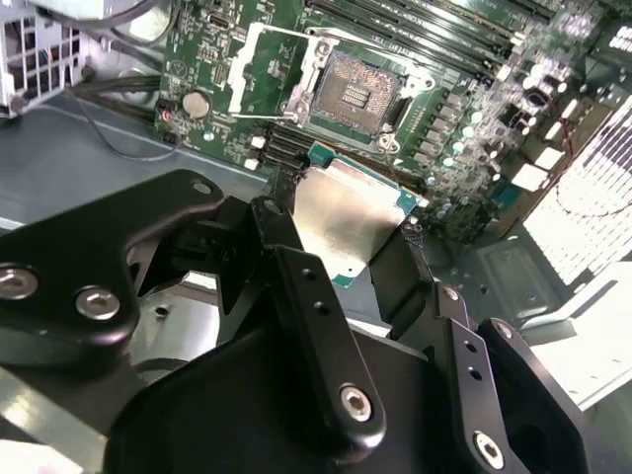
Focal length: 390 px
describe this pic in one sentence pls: A black robotic gripper holds a flat metal-topped chip over a green motherboard with an open socket, inside an open computer chassis.
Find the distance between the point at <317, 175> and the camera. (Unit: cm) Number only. 13.6
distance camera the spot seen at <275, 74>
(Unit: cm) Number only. 29.3
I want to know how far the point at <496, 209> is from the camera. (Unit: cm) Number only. 34.8
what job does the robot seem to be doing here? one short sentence It seems to be handling a processor near an open CPU socket, probably to install or remove it.
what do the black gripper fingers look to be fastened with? silvery metal screws
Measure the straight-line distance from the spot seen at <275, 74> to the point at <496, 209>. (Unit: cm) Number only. 22.3
